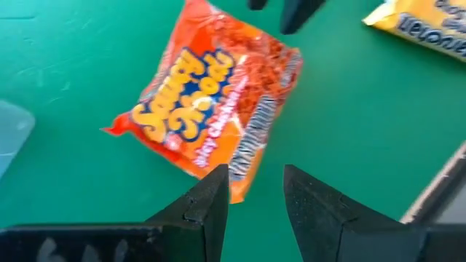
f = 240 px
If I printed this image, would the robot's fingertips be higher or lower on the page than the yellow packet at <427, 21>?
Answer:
In the image, the robot's fingertips appear lower than the yellow packet at <427, 21>.
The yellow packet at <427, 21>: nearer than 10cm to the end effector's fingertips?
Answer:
no
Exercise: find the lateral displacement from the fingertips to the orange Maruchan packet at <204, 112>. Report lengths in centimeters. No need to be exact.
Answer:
That's 3cm to the left.
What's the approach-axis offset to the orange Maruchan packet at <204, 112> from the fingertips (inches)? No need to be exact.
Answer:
3in from the fingertips.
